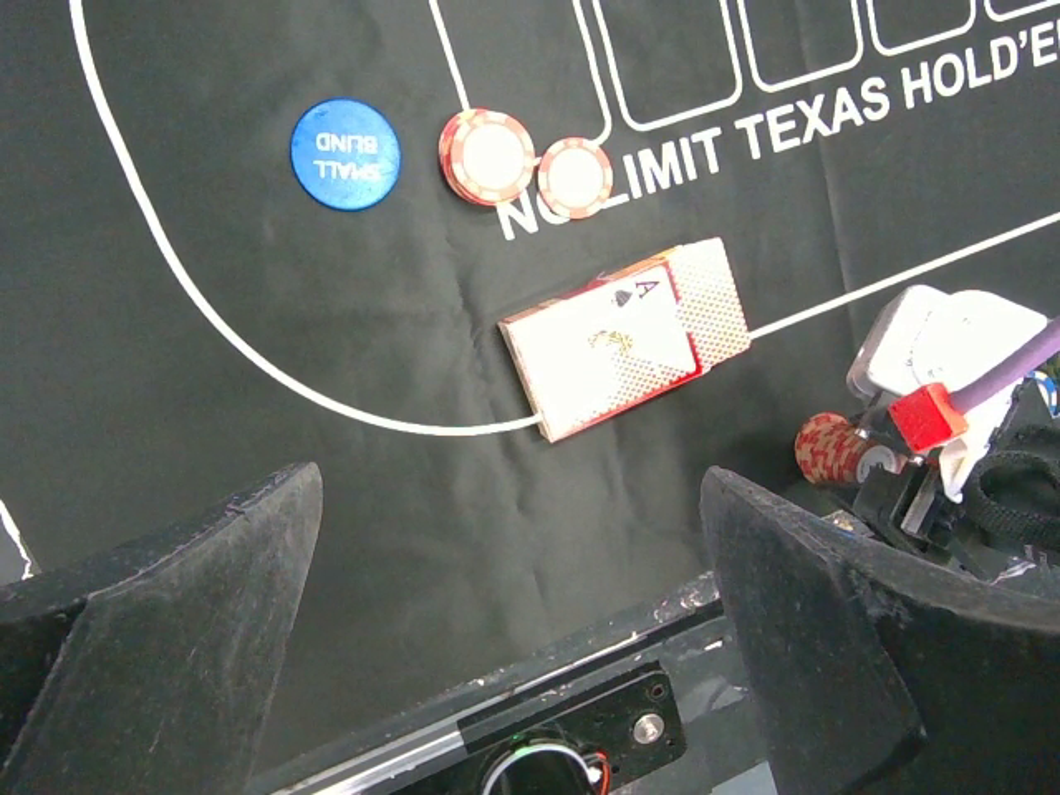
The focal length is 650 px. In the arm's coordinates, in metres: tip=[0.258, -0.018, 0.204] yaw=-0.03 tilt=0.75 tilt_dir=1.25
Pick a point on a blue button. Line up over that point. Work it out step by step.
Blue button: at (343, 144)
Spot straight below the gripper: (415, 380)
Offset right in the image ≈ -0.032 m
Offset up in the image ≈ 0.112 m
Image right, in the arm's axes = (cos(yaw), sin(yaw)) = (cos(-0.03), sin(-0.03)) = (1.000, -0.030)
Image up, in the arm's axes = (-sin(yaw), cos(yaw)) = (0.030, 1.000)
Move = offset right × image right + offset up × image up = -0.032 × (1.000, -0.030) + 0.112 × (0.030, 1.000) = (-0.029, 0.113) m
Target = tip + move = (0.258, -0.018) + (-0.029, 0.113) = (0.229, 0.095) m
Length of the move = √((-0.029)² + 0.113²) = 0.117 m
Lined up before the move (within 0.02 m)? 0.117 ≥ 0.02, so no
